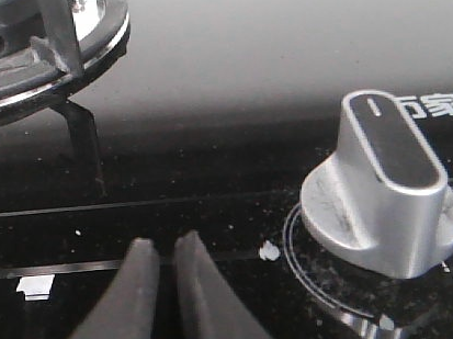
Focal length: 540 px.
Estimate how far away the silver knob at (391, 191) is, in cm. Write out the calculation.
True size: about 3.9 cm
Edge pixels: (356, 264), (419, 133)
Size in the image = sqrt((419 - 356)^2 + (264 - 133)^2) = 145 px
Depth = focal length * true size / size in the image = 540 * 3.9 / 145 = 14.5 cm
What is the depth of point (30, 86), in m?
0.255
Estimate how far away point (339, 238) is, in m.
0.148
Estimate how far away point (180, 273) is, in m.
0.092
